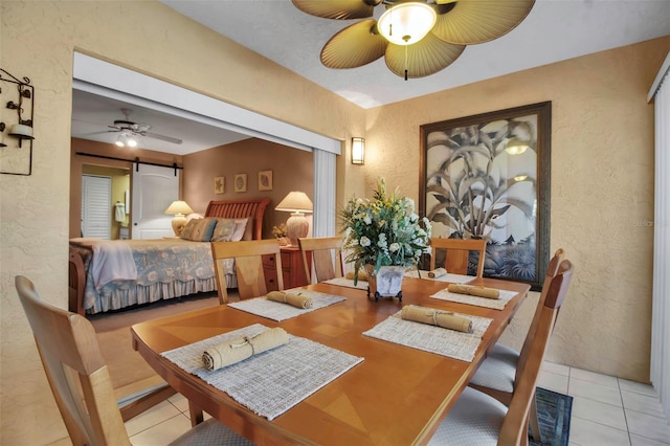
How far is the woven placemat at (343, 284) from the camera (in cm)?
193.2
